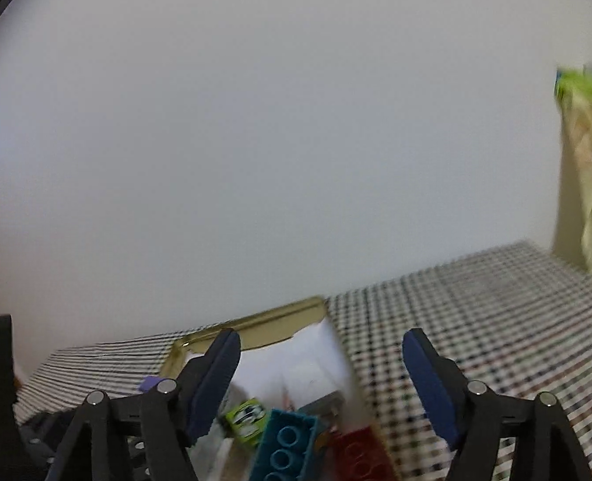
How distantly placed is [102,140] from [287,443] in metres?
0.527

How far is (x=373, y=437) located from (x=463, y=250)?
0.349 meters

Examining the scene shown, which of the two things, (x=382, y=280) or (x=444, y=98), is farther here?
(x=382, y=280)

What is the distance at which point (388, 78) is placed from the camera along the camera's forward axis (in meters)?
0.313

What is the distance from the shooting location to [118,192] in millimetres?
416

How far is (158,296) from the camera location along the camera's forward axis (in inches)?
18.68

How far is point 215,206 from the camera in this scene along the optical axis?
407 mm

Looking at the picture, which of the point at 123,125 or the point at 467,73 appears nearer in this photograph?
the point at 467,73

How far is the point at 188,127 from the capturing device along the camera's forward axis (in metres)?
0.367

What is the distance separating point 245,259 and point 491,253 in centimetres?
41.1

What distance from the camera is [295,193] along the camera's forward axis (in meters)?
0.387

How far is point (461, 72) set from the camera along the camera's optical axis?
290 mm

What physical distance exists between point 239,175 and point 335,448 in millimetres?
355

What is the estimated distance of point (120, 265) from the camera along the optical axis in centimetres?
46.6

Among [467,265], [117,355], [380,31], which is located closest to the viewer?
[380,31]

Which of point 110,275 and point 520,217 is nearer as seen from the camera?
point 520,217

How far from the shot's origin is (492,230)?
0.366 m

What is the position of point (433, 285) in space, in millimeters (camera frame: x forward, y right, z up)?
(359, 200, -66)

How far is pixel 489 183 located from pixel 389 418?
36.7 centimetres

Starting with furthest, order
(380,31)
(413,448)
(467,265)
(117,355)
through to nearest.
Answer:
(117,355), (467,265), (380,31), (413,448)

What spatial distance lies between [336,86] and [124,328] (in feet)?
2.074

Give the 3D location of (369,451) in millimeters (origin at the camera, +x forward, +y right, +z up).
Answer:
(133, 44, -137)

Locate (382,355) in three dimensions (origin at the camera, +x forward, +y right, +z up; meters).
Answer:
(0.263, 0.091, -0.124)
